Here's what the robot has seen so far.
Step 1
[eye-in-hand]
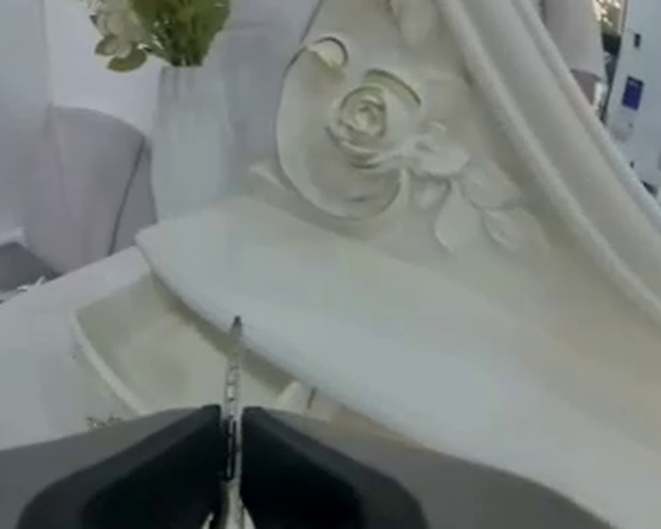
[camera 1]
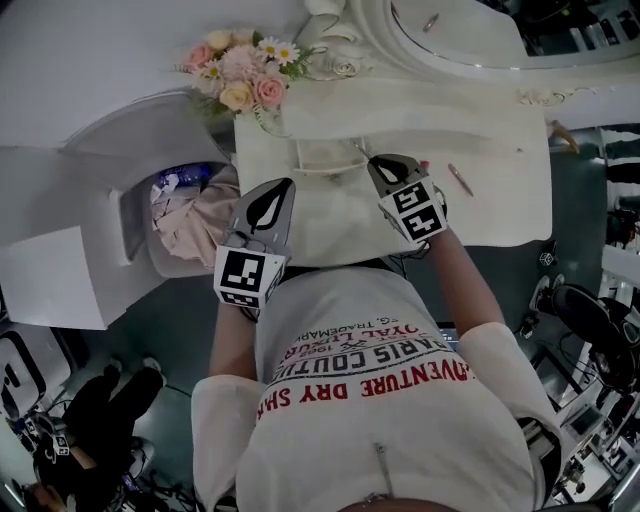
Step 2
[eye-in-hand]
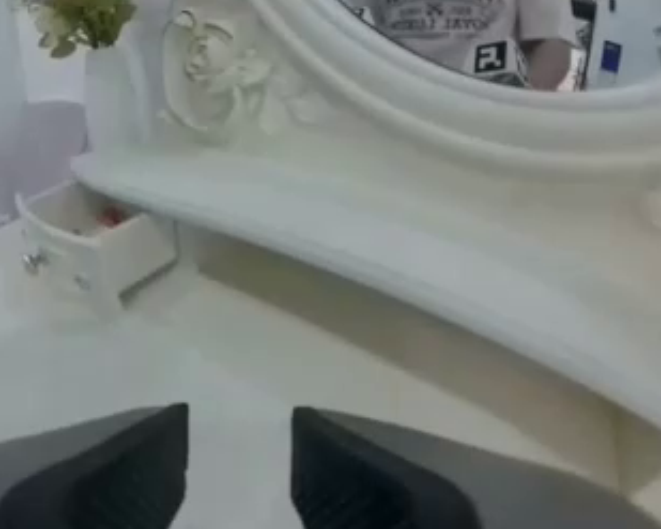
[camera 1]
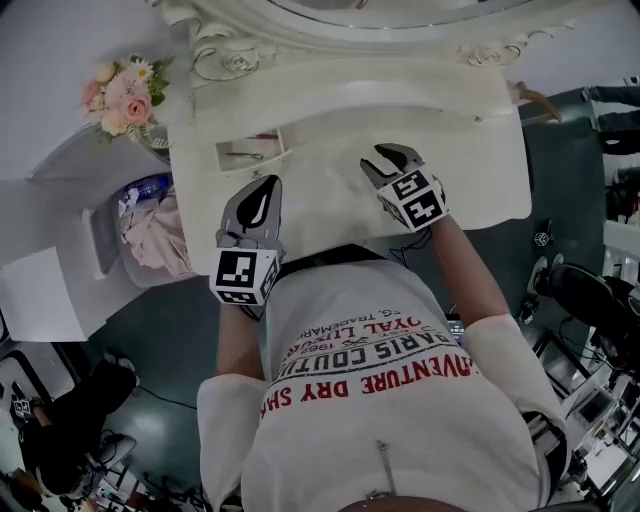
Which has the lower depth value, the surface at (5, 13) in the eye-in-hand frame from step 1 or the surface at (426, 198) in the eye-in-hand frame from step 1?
the surface at (426, 198) in the eye-in-hand frame from step 1
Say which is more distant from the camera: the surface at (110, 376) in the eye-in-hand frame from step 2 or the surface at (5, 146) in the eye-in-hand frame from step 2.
the surface at (5, 146) in the eye-in-hand frame from step 2
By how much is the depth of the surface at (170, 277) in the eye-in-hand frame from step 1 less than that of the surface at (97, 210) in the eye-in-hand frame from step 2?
10.1 cm
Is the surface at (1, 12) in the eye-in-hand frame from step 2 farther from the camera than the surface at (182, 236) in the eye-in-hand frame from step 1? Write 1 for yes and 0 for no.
1
